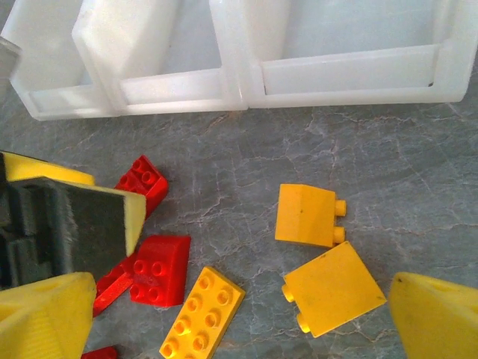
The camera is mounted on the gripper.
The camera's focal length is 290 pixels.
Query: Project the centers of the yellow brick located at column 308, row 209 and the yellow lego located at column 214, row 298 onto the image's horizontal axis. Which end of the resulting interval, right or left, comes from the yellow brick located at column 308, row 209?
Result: right
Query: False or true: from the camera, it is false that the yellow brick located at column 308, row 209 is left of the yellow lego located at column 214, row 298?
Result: true
